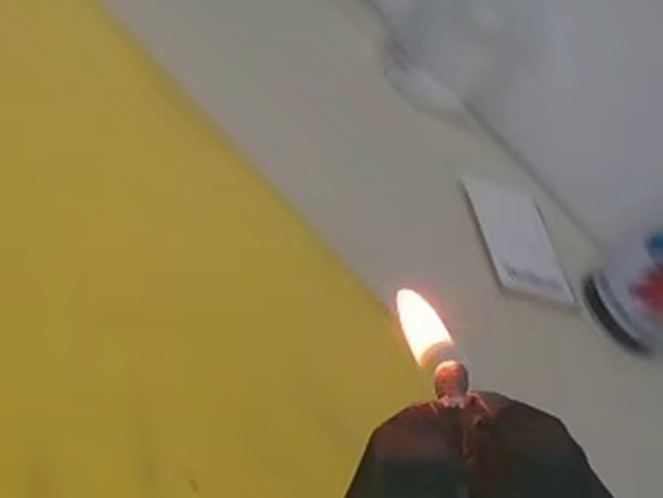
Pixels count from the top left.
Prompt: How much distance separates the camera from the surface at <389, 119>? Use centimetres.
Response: 55.0 cm

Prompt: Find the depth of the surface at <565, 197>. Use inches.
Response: 23.9 in

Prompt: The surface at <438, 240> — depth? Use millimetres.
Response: 496 mm

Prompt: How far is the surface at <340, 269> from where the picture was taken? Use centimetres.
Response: 40.4 cm

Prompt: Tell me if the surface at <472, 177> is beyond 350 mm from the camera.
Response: Yes

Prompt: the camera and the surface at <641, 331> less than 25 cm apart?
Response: No

